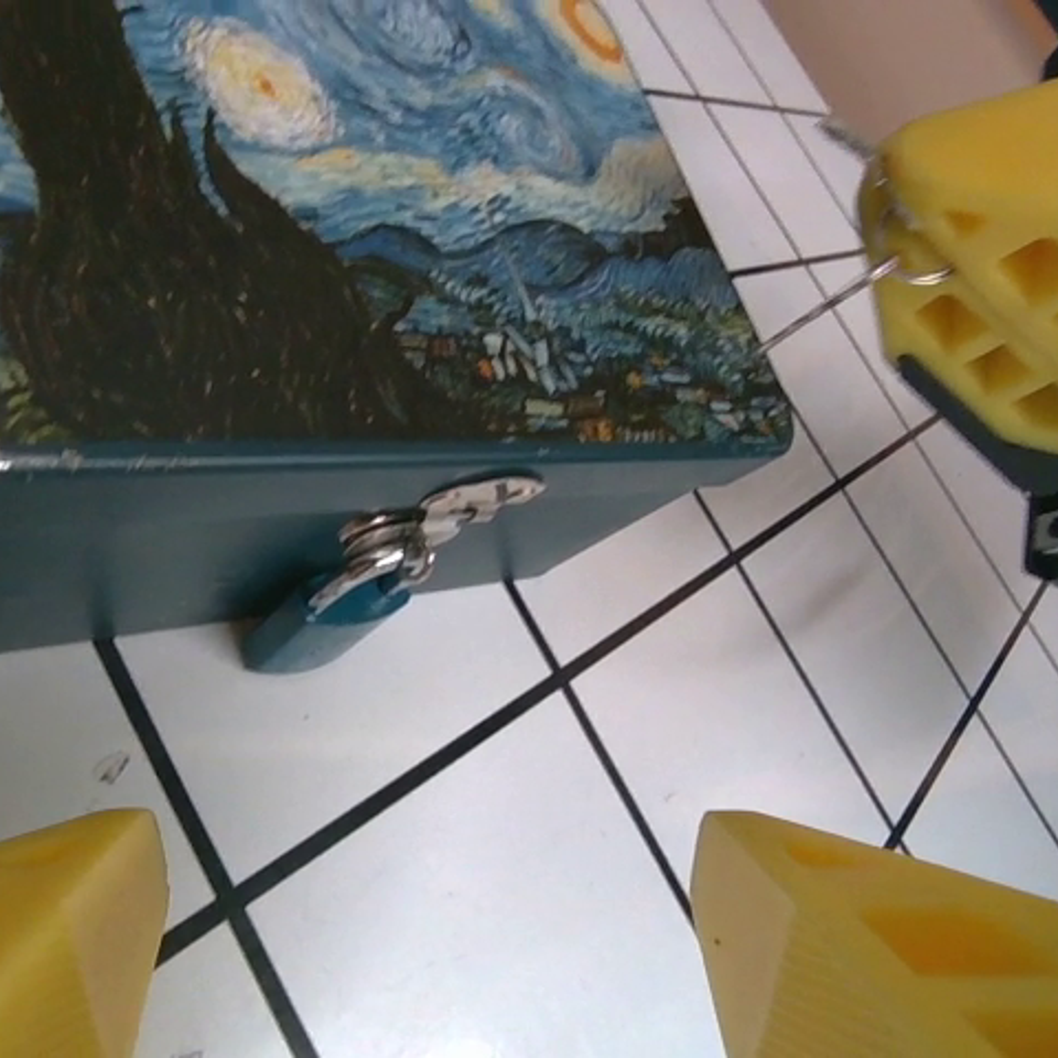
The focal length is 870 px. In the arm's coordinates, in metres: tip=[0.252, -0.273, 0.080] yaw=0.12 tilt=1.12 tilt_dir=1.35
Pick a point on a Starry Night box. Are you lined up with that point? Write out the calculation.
Starry Night box: pixel (153, 292)
Spot straight below the gripper: (181, 924)
Error right in the image ≈ -0.043 m
Error up in the image ≈ 0.055 m
Image right, in the arm's axes = (cos(yaw), sin(yaw)) = (cos(0.12), sin(0.12)) = (0.993, 0.120)
Image up, in the arm's axes = (-sin(yaw), cos(yaw)) = (-0.120, 0.993)
Move = error right · image right + error up · image up = -0.043 · (0.993, 0.120) + 0.055 · (-0.120, 0.993) = (-0.049, 0.049) m
New position = tip + move = (0.252, -0.273) + (-0.049, 0.049) = (0.203, -0.224) m
Length of the move = √((-0.049)² + 0.049²) = 0.069 m
Lined up (within 0.02 m)? 0.069 ≥ 0.02, so no
